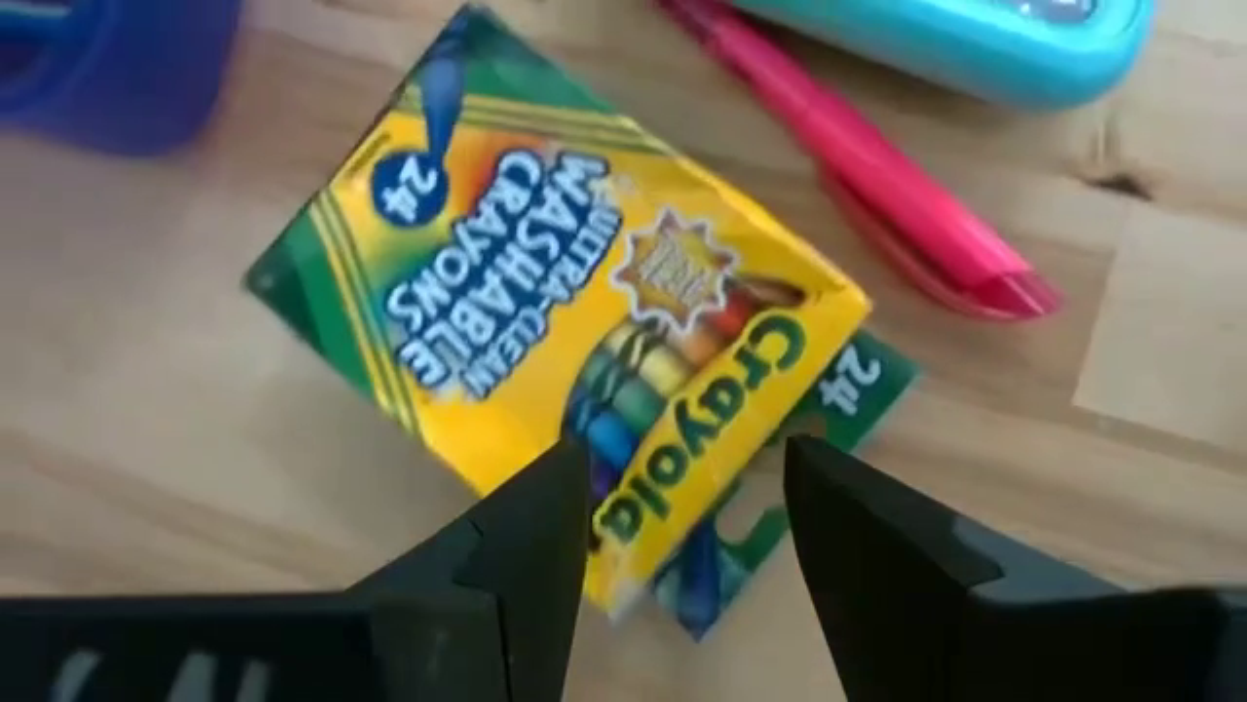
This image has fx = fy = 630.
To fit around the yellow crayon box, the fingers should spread 3.5 inches.
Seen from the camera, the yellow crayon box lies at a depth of 4.3 inches.
